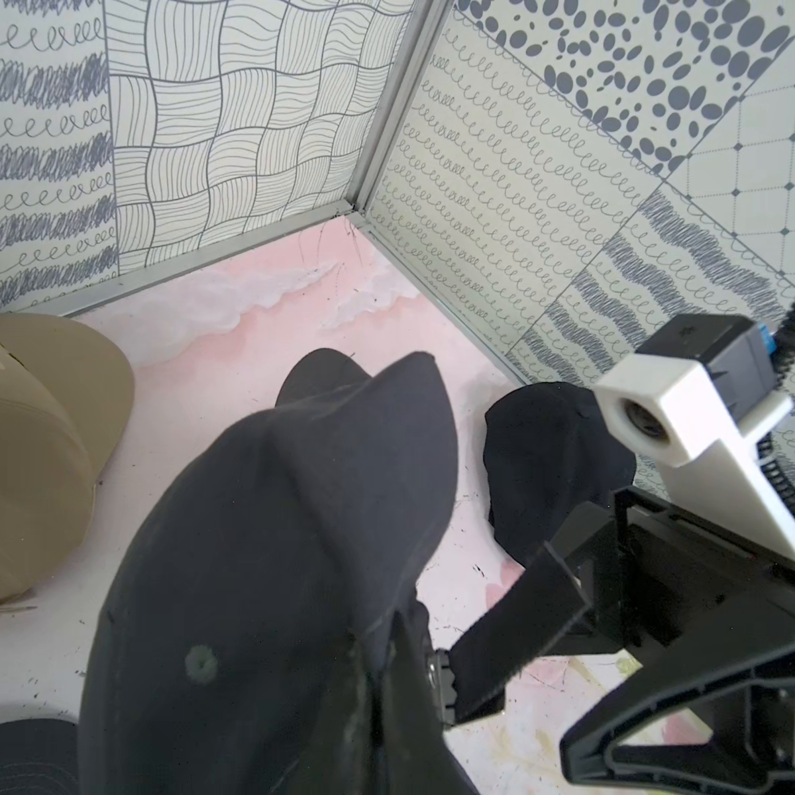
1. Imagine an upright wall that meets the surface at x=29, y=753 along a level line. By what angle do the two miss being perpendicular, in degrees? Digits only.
22
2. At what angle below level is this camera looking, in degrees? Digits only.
48
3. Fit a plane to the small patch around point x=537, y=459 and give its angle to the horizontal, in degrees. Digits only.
68
